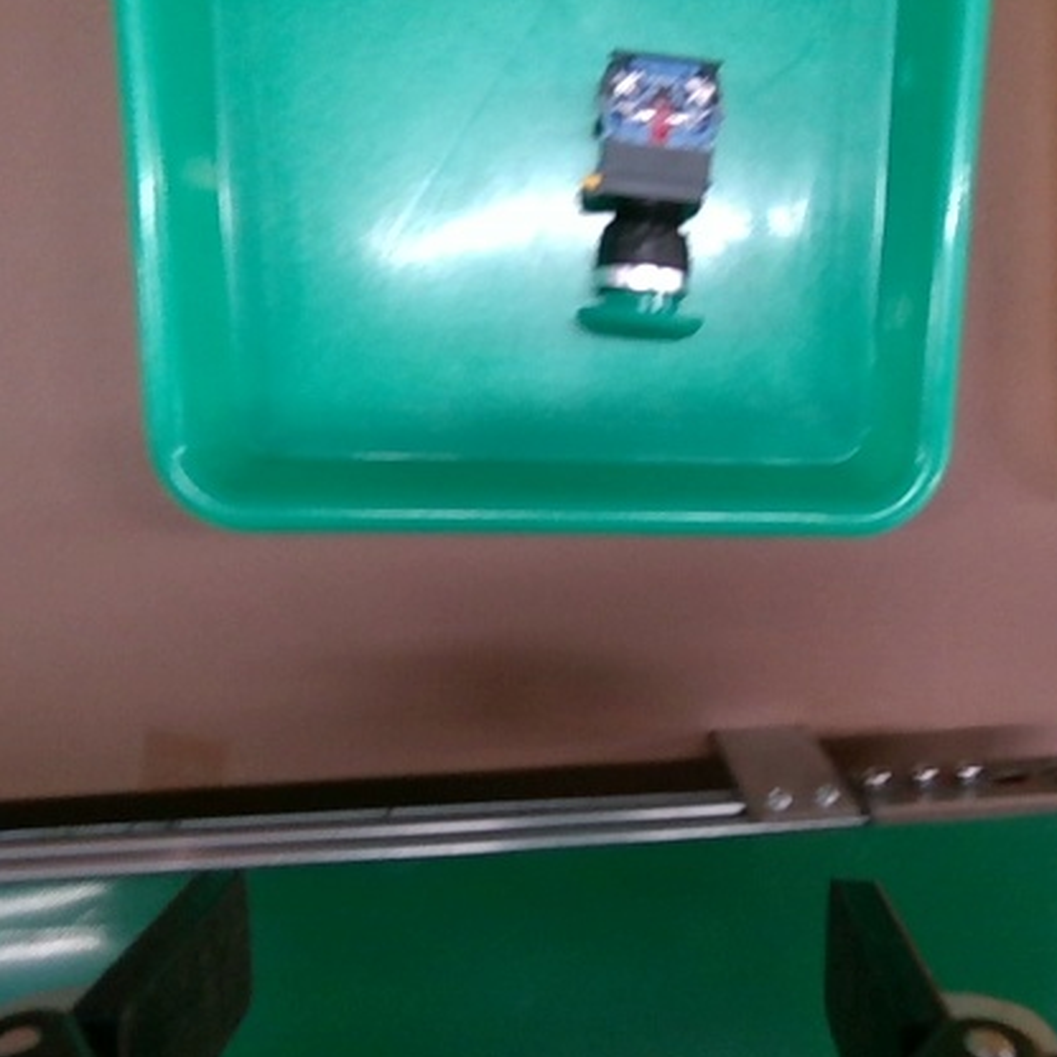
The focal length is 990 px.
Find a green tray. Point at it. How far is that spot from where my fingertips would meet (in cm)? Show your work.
Where the fingertips would meet: at (547, 905), depth ~ 16.4 cm
Green tray: at (360, 108), depth ~ 30.7 cm
Ahead = object depth - fingertip depth = 30.7 - 16.4 = 14.3 cm
Right of the fingertips ~ -6.8 cm
Down from the fingertips ~ -19.7 cm
Straight-line distance = sqrt(ahead**2 + right**2 + down**2) = sqrt(14.3**2 + (-6.8)**2 + (-19.7)**2) = 25.3 cm
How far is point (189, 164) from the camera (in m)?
0.298
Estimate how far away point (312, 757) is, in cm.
35.5
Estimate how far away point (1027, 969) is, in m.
0.308
